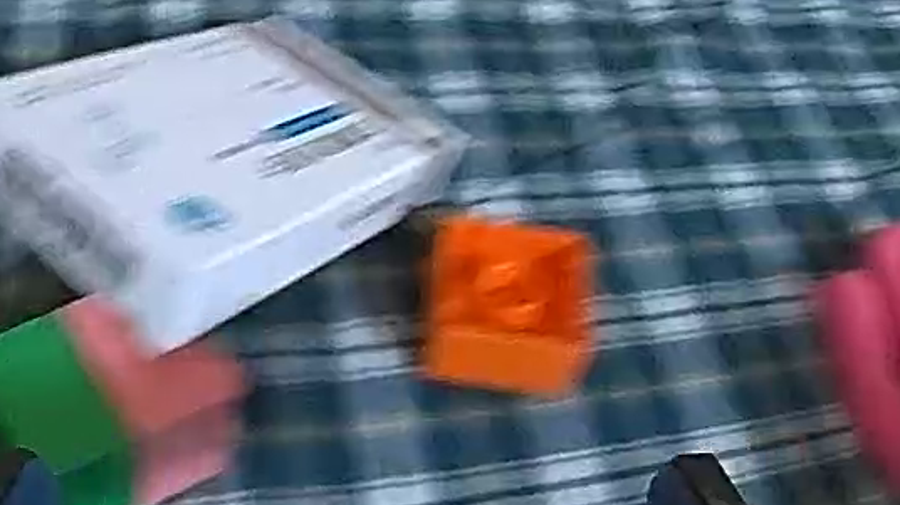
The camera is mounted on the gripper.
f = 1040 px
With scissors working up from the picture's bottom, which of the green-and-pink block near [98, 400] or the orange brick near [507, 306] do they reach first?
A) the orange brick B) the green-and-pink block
B
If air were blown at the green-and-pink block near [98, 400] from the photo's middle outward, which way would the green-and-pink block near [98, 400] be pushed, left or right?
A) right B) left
B
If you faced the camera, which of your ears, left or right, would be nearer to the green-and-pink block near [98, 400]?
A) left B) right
B
